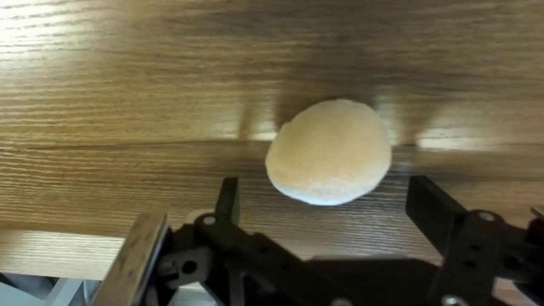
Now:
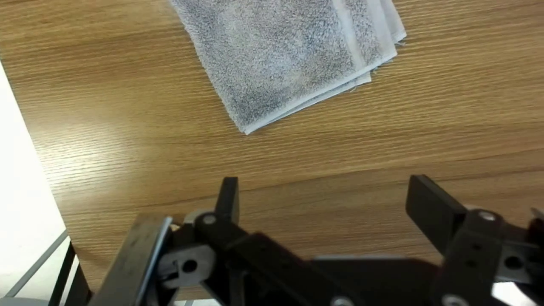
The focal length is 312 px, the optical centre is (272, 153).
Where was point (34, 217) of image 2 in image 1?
out of view
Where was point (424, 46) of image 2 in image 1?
out of view
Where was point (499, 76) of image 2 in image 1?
out of view
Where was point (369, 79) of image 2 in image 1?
out of view
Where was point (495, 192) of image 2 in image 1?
hidden
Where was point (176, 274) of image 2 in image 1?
on the gripper
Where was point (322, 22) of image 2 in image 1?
out of view
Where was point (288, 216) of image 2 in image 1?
[75, 190]
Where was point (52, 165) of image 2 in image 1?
out of view
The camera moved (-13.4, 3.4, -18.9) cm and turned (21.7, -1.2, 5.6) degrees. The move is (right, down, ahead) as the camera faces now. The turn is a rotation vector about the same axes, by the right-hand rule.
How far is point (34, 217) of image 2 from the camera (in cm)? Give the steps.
Same point in image 1: out of view, so can't triangulate
Estimated depth ~ 127.7 cm
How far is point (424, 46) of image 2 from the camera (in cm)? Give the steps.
Same point in image 1: out of view, so can't triangulate
Estimated depth ~ 29.8 cm
